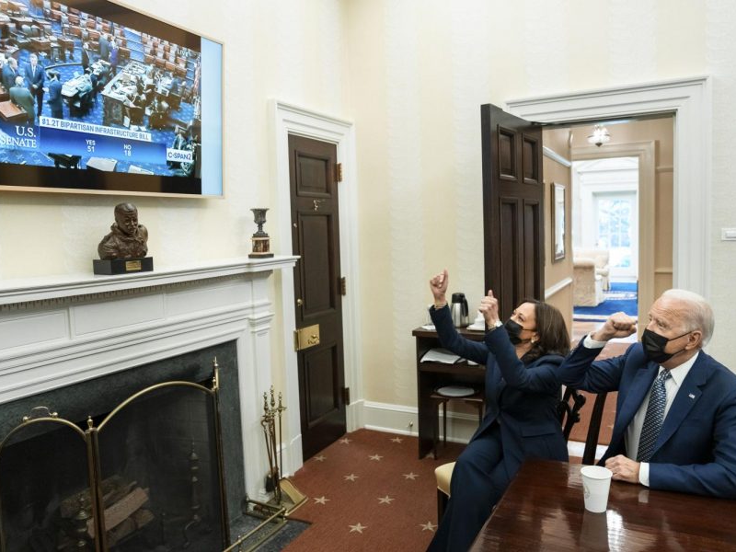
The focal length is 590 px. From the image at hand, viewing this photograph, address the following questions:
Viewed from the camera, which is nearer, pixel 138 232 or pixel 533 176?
pixel 138 232

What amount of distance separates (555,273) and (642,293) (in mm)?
1055

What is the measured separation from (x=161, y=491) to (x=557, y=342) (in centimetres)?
175

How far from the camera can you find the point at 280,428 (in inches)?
125

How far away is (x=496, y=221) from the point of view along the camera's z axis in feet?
10.4

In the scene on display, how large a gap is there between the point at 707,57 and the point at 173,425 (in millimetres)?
3402

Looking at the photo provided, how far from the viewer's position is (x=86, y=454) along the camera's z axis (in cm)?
213

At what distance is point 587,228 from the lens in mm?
14200

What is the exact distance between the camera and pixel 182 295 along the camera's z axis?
2.66 metres

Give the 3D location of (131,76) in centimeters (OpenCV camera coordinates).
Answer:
(-96, -81, 238)

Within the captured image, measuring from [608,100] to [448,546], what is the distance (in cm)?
269

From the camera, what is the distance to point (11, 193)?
206 cm

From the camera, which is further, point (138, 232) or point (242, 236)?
point (242, 236)

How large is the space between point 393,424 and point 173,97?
2.74 m

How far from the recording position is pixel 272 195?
346 cm

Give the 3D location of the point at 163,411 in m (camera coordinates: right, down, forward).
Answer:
(-0.88, 0.58, 2.52)

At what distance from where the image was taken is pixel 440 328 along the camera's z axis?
253cm

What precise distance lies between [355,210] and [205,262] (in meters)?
1.63

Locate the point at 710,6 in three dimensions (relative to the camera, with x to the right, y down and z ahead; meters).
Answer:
(1.89, -1.48, 3.32)

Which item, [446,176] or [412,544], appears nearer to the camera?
[412,544]

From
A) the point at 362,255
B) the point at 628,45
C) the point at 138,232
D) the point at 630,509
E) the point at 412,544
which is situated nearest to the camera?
the point at 630,509

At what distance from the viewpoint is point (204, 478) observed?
2.66 meters

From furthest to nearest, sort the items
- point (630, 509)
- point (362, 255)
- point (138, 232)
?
point (362, 255)
point (138, 232)
point (630, 509)
